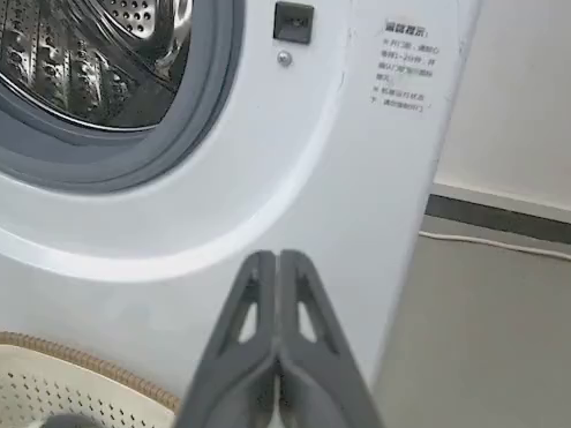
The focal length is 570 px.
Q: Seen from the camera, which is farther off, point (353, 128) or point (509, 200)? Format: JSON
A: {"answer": "point (509, 200)"}
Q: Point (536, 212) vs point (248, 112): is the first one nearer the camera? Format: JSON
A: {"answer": false}
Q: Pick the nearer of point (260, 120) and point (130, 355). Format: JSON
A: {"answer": "point (260, 120)"}
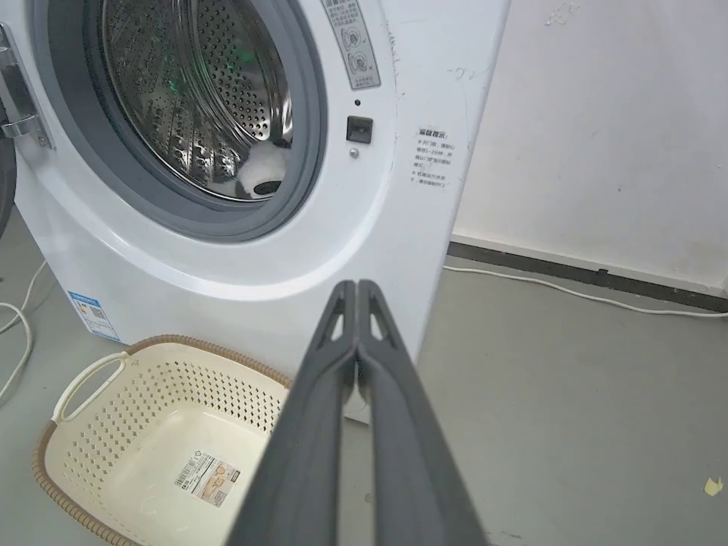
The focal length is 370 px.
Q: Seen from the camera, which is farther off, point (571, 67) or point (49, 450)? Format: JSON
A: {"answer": "point (571, 67)"}
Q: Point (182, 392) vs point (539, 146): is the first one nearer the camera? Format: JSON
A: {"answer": true}
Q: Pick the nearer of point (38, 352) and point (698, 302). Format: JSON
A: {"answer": "point (38, 352)"}
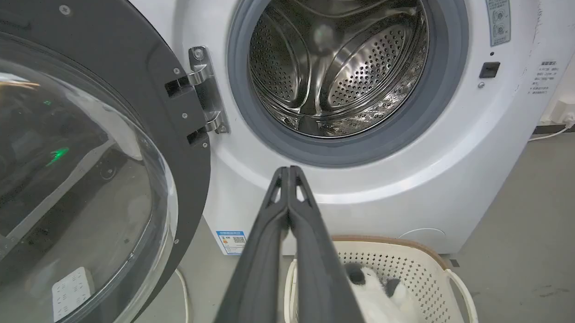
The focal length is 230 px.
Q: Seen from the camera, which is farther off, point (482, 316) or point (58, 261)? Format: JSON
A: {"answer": "point (482, 316)"}
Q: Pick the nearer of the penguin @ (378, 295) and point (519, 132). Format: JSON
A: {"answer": "point (519, 132)"}
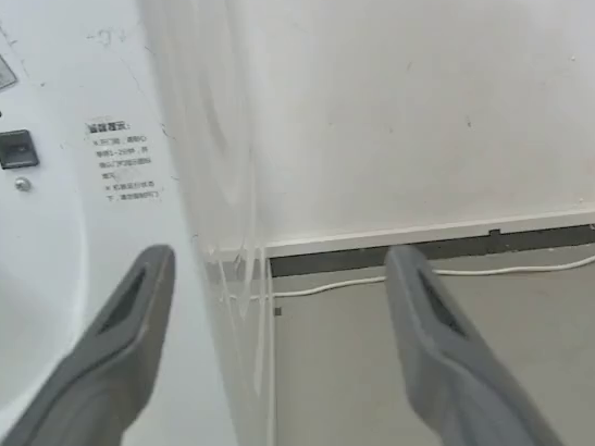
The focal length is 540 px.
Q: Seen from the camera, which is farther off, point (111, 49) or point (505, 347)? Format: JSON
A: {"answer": "point (505, 347)"}
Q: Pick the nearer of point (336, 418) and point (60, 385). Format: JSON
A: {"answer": "point (60, 385)"}
